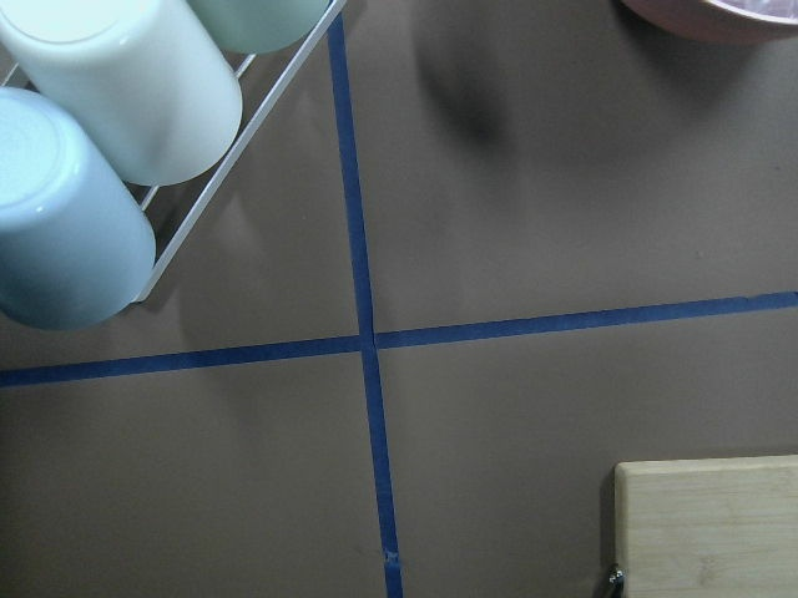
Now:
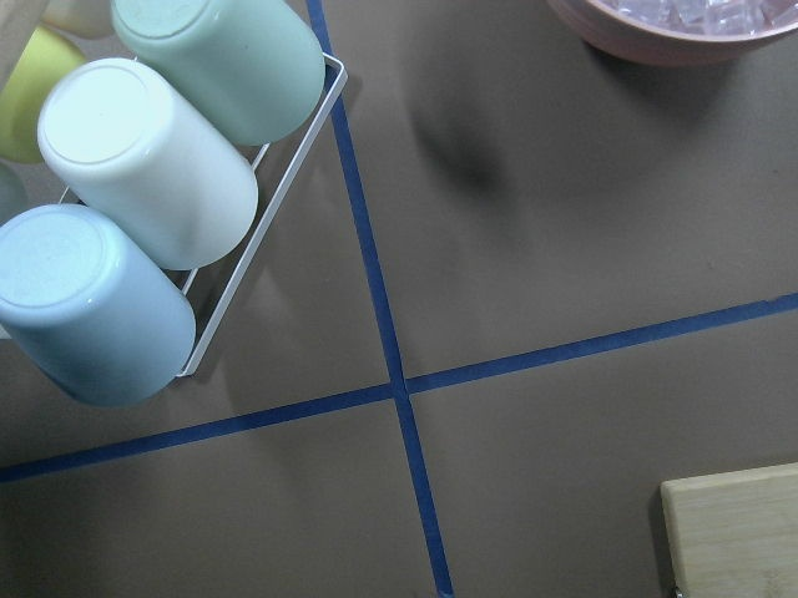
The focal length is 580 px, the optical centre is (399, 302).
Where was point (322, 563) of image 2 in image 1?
[265, 512]
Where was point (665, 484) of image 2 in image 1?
[621, 465]
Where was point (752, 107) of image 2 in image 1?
[766, 97]
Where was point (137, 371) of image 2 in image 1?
[86, 296]
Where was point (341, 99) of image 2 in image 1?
[340, 17]
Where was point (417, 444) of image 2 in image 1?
[378, 401]
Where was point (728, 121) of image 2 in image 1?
[741, 107]
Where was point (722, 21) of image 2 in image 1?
[765, 1]
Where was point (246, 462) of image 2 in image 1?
[194, 402]
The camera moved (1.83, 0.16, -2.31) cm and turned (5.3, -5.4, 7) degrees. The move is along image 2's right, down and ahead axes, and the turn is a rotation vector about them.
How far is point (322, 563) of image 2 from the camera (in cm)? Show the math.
Same point in image 1: (265, 512)
Lens distortion: small
Corrected for the turn = (265, 512) rotated by (-5.3, 5.4, -7) degrees = (348, 583)
Shift in x = 348 - 322 = 26 px
Pixels from centre = 348 - 399 = -51 px
Depth = (focal length * move right - pixels from centre * move ahead) / shift = (580 * 1.83 - (-51) * (-2.31)) / 26 = (1061.4 - 117.81) / 26 = 943.59 / 26 = 36.3 cm
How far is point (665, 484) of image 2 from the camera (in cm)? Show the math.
Same point in image 1: (621, 465)
Lens distortion: small
Corrected for the turn = (621, 465) rotated by (-5.3, 5.4, -7) degrees = (717, 499)
Shift in x = 717 - 665 = 52 px
Pixels from centre = 717 - 399 = 318 px
Depth = (focal length * move right - pixels from centre * move ahead) / shift = (580 * 1.83 - 318 * (-2.31)) / 52 = (1061.4 - (-734.58)) / 52 = 1795.98 / 52 = 34.5 cm
